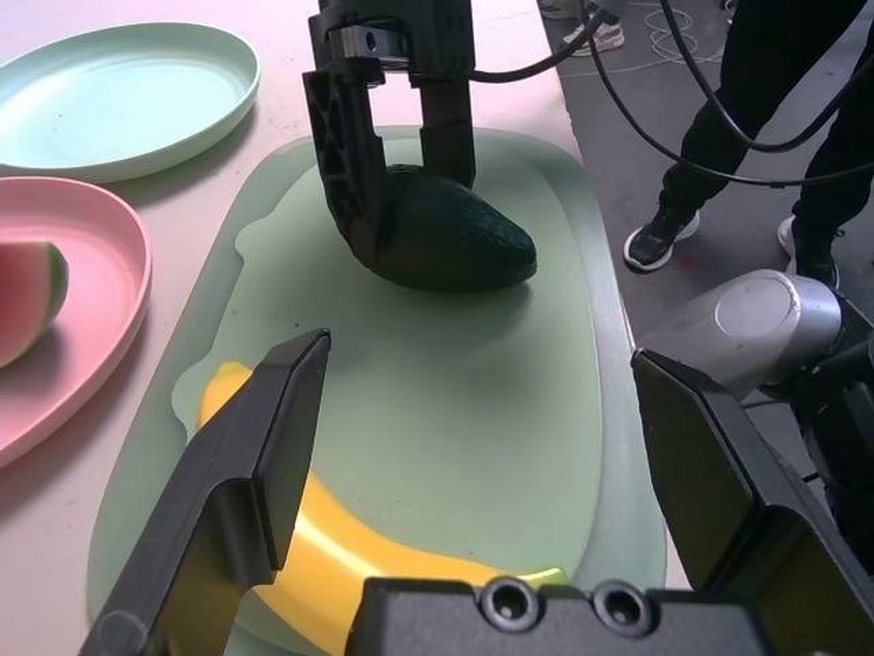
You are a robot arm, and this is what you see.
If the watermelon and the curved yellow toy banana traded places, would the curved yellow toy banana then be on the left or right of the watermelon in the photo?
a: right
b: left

b

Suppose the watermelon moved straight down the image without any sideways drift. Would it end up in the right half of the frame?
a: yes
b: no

b

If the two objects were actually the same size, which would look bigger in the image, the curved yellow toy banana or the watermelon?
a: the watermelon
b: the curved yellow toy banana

b

